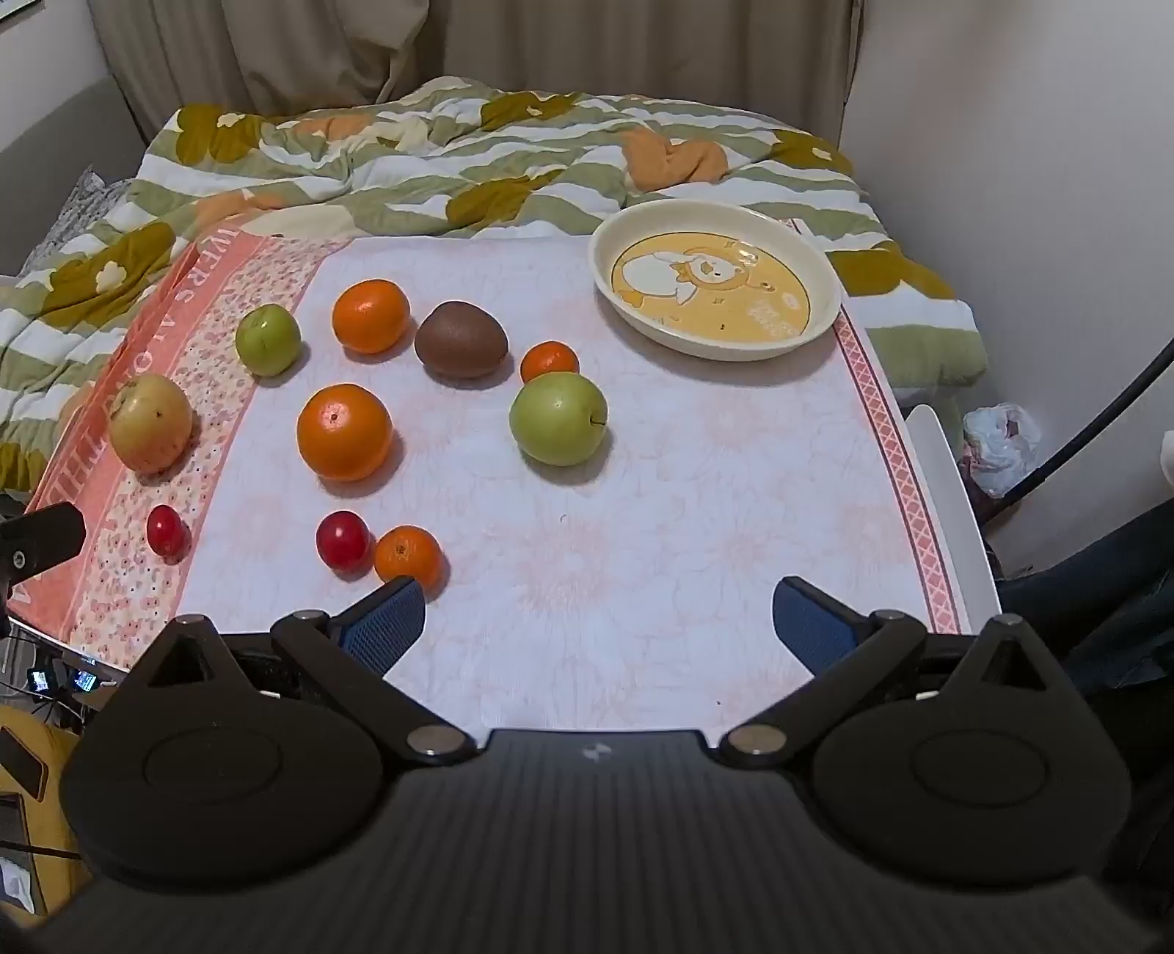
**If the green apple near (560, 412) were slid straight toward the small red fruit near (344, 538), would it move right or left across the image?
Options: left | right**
left

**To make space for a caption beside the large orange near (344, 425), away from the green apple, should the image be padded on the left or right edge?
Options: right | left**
left

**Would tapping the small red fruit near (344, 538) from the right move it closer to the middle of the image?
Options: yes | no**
no

